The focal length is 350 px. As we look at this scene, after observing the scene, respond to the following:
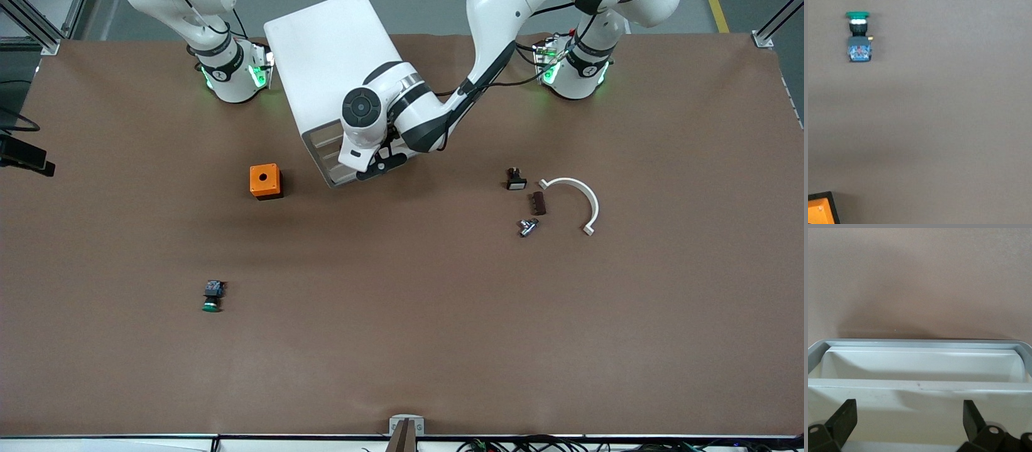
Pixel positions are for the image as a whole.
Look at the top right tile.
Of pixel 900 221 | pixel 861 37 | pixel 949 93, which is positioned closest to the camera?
pixel 861 37

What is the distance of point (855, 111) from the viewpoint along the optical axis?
2.076 feet

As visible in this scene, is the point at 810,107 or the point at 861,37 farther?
the point at 810,107

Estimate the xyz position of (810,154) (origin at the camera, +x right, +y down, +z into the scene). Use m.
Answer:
(-0.200, 0.078, 0.647)

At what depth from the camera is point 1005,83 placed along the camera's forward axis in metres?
0.623

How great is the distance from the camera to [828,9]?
1.970 ft

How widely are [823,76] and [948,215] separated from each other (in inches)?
13.61

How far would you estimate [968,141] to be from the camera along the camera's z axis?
0.643m

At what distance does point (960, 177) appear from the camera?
2.155 feet

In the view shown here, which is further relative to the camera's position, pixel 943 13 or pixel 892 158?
pixel 892 158

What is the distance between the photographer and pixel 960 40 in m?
0.610

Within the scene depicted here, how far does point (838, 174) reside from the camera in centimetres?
65.5

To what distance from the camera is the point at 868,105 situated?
0.631 metres

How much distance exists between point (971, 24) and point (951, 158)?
0.238 metres

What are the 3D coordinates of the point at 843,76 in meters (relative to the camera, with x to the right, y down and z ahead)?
(-0.131, -0.060, 0.621)

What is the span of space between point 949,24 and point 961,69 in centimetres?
7.9

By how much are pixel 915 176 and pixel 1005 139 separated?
7.11 inches

